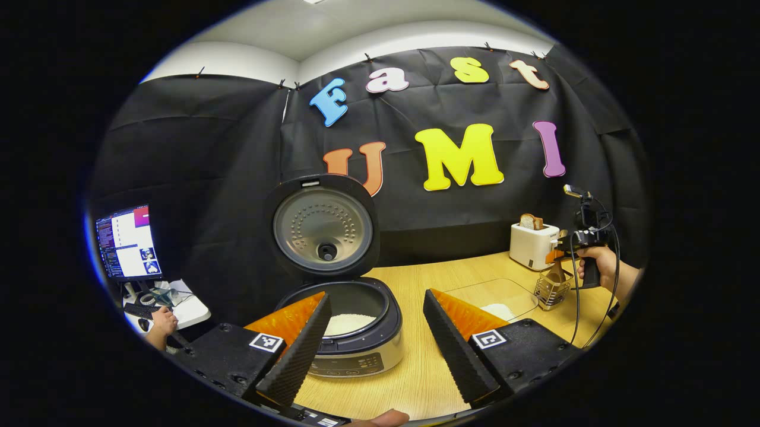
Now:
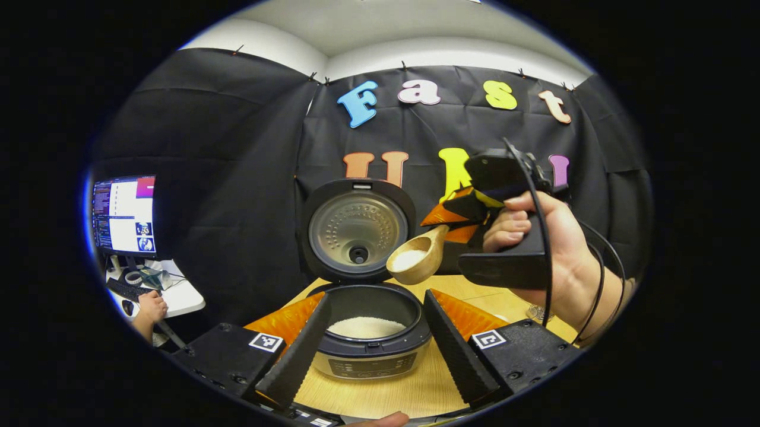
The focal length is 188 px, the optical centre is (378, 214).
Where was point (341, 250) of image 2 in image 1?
[310, 249]
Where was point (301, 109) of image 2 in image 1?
[276, 117]
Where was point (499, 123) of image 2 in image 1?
[473, 97]
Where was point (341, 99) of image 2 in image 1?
[312, 101]
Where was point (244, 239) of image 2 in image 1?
[243, 250]
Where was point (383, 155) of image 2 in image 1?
[361, 148]
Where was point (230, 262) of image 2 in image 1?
[233, 274]
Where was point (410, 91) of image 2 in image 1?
[377, 80]
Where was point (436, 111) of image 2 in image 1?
[407, 95]
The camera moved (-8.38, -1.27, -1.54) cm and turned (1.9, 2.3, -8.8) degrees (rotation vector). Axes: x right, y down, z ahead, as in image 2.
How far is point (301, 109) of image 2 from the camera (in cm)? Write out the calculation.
Same point in image 1: (276, 117)
Lens distortion: too large to triangulate
Estimated depth ~ 85.6 cm
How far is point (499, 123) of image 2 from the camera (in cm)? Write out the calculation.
Same point in image 1: (473, 97)
Lens distortion: too large to triangulate
Estimated depth ~ 63.9 cm
